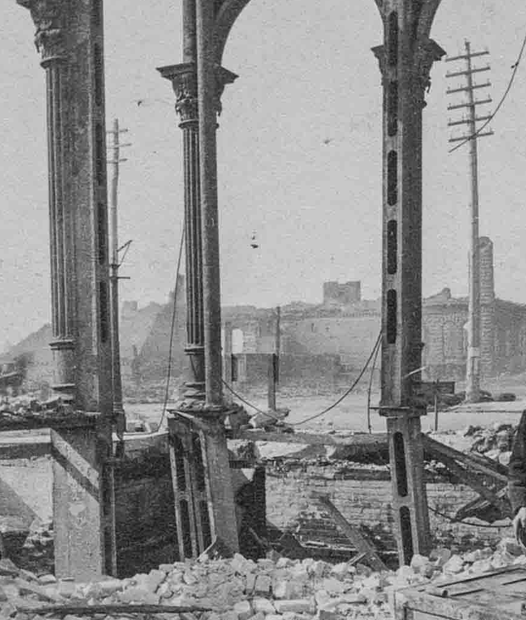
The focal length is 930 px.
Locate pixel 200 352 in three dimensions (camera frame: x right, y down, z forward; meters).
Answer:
(-0.70, 0.48, 10.54)

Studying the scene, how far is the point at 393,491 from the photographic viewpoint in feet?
31.1

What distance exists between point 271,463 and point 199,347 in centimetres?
203

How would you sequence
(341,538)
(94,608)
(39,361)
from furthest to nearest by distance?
(39,361), (341,538), (94,608)

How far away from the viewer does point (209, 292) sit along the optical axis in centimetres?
1041

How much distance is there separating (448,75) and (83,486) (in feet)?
71.0

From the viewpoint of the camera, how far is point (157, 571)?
911 centimetres

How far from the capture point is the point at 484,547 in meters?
10.3

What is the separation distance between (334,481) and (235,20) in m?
5.65

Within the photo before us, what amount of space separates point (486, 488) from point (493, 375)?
34418 millimetres

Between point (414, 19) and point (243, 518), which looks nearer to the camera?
point (414, 19)

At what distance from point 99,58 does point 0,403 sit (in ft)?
10.8

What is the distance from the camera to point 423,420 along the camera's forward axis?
19161 mm

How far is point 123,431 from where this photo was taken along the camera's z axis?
952cm

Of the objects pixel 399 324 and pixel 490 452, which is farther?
pixel 490 452

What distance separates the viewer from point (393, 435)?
372 inches

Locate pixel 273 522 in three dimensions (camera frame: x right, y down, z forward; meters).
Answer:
(0.14, 2.66, 11.65)

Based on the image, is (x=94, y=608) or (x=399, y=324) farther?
(x=399, y=324)

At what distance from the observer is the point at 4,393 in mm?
23299

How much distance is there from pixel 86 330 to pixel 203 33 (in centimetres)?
389

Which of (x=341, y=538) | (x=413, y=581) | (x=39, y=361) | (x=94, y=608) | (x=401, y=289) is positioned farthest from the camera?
(x=39, y=361)

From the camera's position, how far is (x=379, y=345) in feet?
31.6

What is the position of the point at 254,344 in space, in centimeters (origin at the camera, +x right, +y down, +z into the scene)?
(-41, 167, 4501)
